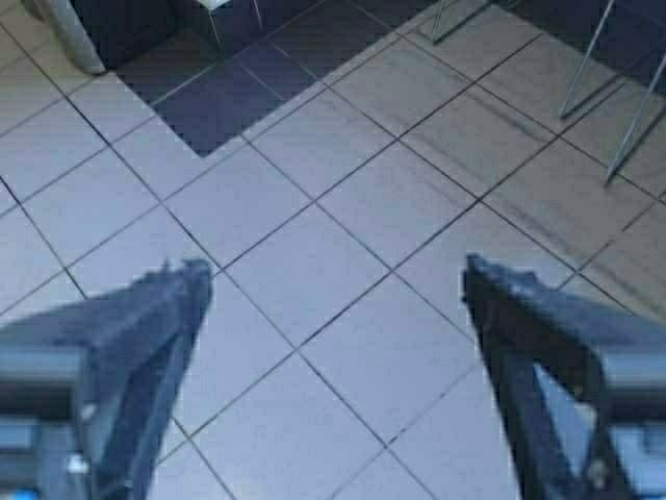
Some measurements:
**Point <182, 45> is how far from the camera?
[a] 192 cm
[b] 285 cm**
a

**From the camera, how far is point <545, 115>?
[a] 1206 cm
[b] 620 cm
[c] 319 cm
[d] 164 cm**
d

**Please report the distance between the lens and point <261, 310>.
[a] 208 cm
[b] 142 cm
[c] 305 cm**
b

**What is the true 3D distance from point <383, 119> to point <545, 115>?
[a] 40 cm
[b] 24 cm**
a

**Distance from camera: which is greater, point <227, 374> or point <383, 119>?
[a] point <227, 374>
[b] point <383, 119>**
b

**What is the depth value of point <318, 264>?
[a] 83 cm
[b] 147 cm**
b

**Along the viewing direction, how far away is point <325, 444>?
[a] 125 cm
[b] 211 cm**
a

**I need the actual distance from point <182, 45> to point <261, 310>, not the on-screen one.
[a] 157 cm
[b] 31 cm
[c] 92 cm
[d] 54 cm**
c

